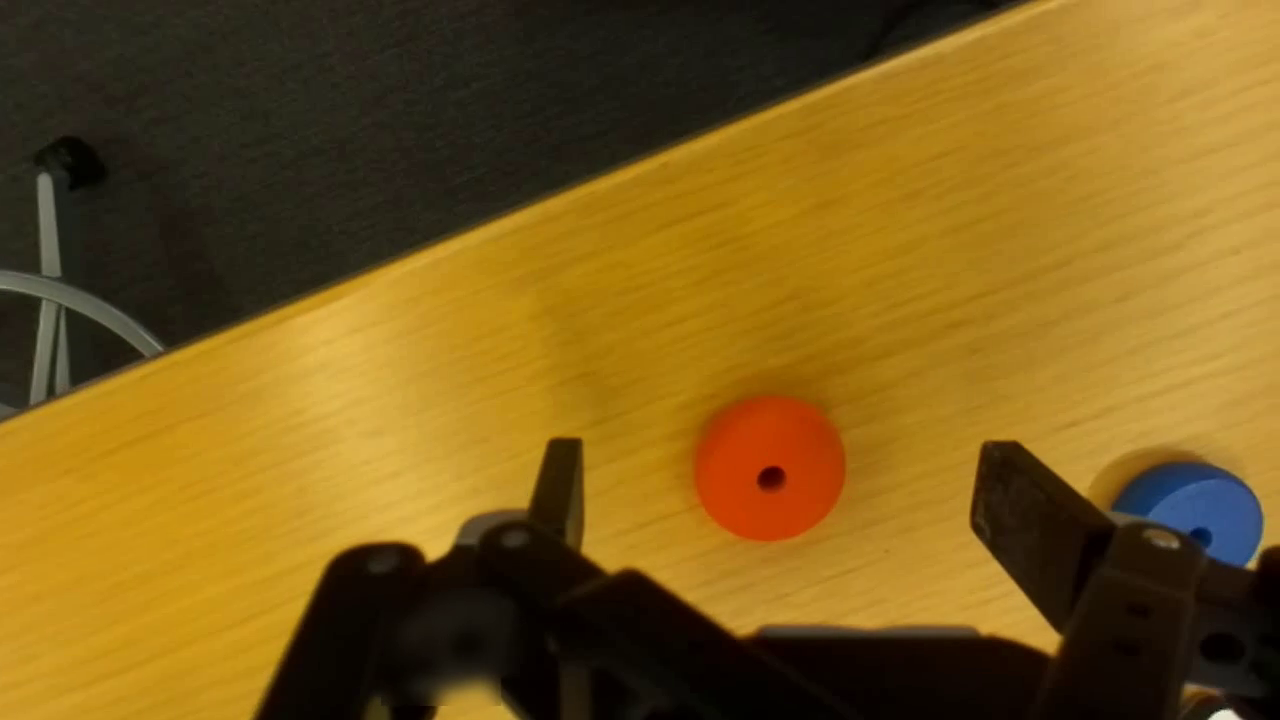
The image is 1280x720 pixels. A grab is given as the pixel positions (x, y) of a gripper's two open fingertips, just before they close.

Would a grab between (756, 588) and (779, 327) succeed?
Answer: No

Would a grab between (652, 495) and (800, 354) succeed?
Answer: No

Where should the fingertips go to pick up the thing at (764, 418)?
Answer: [[660, 445], [872, 483]]

